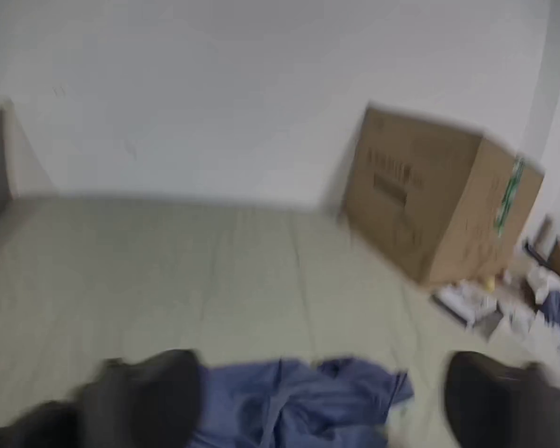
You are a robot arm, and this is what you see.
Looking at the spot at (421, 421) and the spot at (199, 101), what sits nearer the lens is the spot at (421, 421).
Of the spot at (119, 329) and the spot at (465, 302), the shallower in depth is the spot at (119, 329).
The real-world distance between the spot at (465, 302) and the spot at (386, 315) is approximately 330 mm.
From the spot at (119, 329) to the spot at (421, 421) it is 585 mm.
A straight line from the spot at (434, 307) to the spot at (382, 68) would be 1016 mm long.
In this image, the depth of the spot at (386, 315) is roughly 629 mm.
